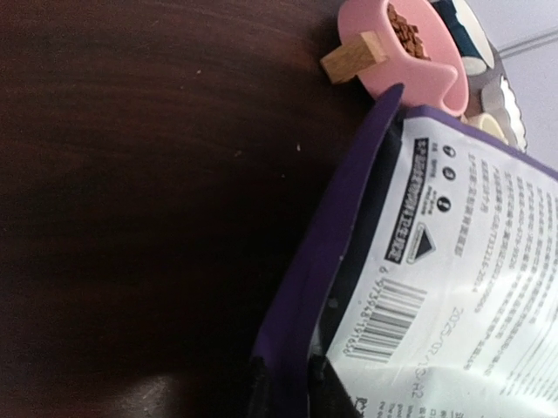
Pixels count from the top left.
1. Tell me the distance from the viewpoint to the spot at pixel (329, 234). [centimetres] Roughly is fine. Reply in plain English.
Along the camera's viewing axis, the spot at pixel (329, 234) is 9 centimetres out.
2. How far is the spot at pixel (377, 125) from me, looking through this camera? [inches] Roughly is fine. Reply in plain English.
The distance between the lens and the spot at pixel (377, 125) is 4 inches.
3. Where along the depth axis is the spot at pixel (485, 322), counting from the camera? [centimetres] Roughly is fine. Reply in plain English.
The camera sees the spot at pixel (485, 322) at a depth of 9 centimetres.
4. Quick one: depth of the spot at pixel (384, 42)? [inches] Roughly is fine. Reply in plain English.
Along the camera's viewing axis, the spot at pixel (384, 42) is 6 inches out.
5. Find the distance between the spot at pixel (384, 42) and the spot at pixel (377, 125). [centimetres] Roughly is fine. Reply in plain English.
The estimated distance from the spot at pixel (377, 125) to the spot at pixel (384, 42) is 9 centimetres.
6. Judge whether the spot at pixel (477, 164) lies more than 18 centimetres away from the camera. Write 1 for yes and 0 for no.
0
